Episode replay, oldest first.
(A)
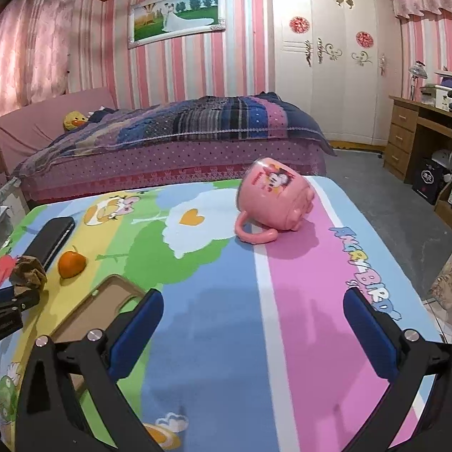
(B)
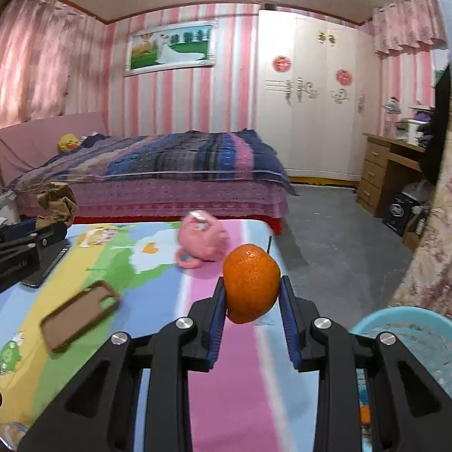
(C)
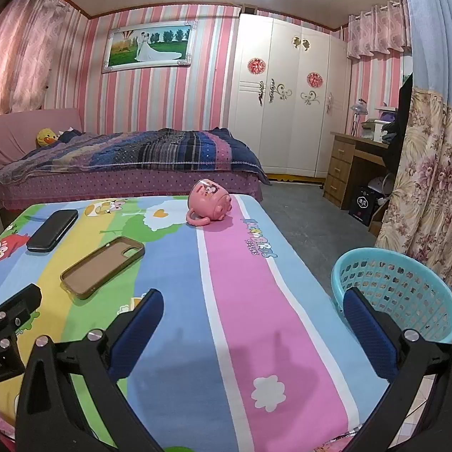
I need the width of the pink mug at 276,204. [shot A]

I'd put it at 80 mm.

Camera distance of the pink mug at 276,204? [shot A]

Looks like 232 mm.

